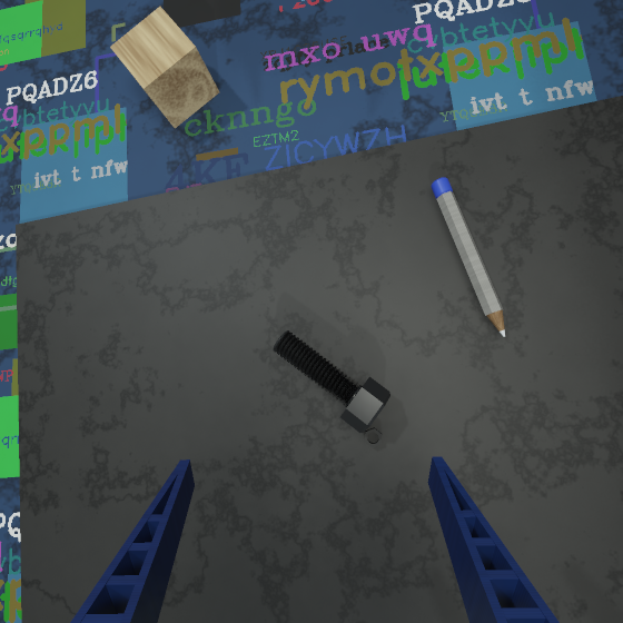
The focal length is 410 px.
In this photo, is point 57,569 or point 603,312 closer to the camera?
point 603,312

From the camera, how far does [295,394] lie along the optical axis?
0.829 ft

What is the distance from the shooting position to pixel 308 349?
0.24m

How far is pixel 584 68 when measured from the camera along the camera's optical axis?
0.26 meters

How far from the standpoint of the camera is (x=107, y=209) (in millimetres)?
293

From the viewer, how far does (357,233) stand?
0.865 ft

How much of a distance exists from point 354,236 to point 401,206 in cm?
3.5

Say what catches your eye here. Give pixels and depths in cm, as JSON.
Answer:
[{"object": "pencil", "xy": [468, 253], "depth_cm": 24.2}, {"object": "bolt", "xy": [327, 376], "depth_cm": 23.2}, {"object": "block", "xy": [166, 67], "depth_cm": 25.7}]

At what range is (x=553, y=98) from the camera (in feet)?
0.86

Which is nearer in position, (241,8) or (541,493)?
(541,493)

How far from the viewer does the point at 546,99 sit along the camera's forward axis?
262 mm

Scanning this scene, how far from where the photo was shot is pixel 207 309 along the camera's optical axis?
0.885ft

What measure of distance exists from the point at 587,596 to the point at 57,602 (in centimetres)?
30.5

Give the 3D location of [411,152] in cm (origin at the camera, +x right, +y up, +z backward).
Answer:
(6.5, 10.3, -26.7)

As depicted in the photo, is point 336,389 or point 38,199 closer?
point 336,389

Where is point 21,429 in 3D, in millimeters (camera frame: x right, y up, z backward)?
(-194, -79, -275)

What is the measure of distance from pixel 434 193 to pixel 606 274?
0.11m

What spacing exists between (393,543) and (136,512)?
0.16 m
